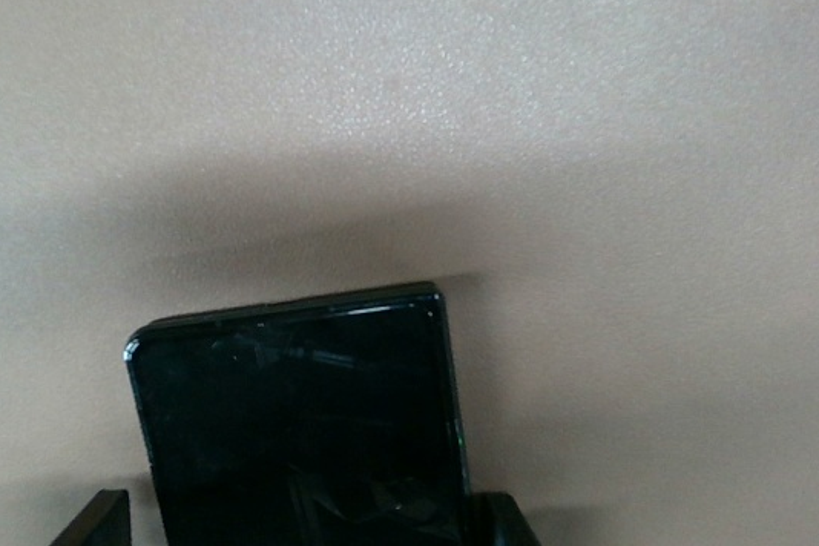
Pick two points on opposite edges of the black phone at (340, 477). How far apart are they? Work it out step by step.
Real size ≈ 6.9 cm
Edge pixels: (160, 502), (463, 460)
Size in the image = √((463 − 160)² + (502 − 460)²) = 306 px
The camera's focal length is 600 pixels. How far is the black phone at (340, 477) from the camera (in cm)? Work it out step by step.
Distance from the camera = focal length × real size / size in the image = 600 × 6.9 / 306 = 13.5 cm
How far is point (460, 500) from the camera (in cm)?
13.0
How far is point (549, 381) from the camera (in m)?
0.134
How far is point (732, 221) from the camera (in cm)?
12.4
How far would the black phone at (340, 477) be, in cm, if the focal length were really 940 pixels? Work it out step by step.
Distance from the camera = focal length × real size / size in the image = 940 × 6.9 / 306 = 21.2 cm
